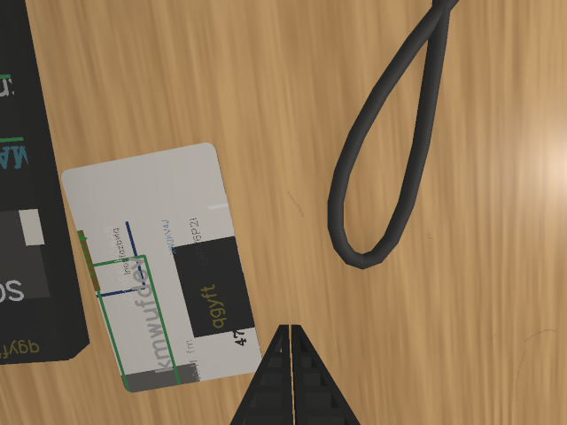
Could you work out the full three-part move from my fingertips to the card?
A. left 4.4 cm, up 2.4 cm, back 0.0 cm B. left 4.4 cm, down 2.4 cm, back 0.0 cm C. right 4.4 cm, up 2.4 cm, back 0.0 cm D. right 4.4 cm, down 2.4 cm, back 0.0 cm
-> A
